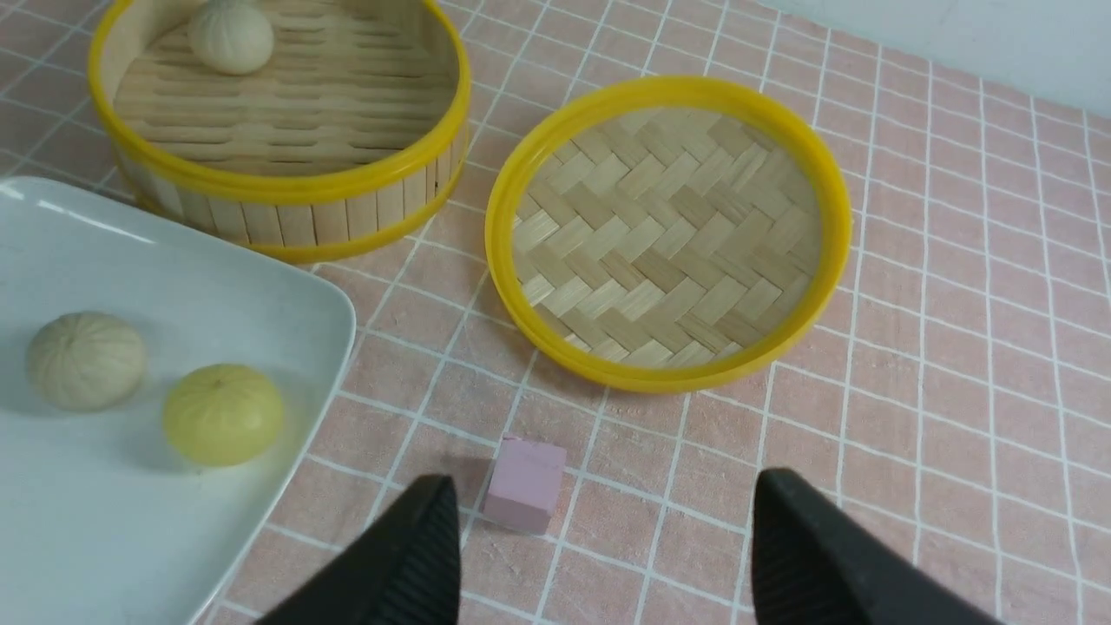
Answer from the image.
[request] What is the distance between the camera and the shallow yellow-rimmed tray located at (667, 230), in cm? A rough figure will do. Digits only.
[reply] 52
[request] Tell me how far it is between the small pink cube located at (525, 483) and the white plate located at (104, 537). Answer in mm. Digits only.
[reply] 202
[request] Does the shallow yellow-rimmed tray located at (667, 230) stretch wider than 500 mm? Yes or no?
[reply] No
